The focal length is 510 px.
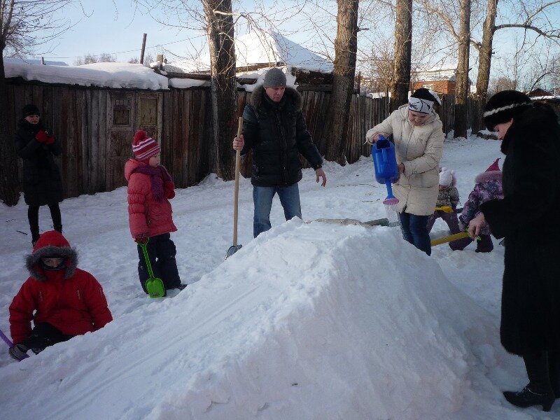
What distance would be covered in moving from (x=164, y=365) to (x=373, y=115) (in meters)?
12.7

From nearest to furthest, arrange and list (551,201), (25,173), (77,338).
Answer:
(551,201) < (77,338) < (25,173)

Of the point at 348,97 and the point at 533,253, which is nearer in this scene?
the point at 533,253

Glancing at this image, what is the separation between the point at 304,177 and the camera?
425 inches

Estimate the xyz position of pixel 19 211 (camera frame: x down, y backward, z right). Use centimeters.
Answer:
(2, -738, -379)

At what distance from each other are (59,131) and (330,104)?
20.2 ft

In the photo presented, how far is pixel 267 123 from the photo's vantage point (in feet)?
15.2

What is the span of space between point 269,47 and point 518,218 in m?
7.08

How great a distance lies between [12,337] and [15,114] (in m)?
5.37

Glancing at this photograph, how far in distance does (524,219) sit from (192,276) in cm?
333

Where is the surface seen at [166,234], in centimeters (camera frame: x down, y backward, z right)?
(22, -445, -99)

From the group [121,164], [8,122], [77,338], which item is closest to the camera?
[77,338]

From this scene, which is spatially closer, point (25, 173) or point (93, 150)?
point (25, 173)

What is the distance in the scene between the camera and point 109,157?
8711mm

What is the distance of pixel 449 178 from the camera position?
5.80m

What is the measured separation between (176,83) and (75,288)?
6.72 metres

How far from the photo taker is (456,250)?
5453 millimetres

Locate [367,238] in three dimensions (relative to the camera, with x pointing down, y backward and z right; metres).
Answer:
(0.17, -2.98, 0.51)

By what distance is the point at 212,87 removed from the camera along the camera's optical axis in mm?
9586

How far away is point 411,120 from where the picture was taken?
163 inches

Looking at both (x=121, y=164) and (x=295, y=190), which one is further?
(x=121, y=164)

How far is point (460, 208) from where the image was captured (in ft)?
19.6

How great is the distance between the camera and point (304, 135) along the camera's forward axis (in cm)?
489
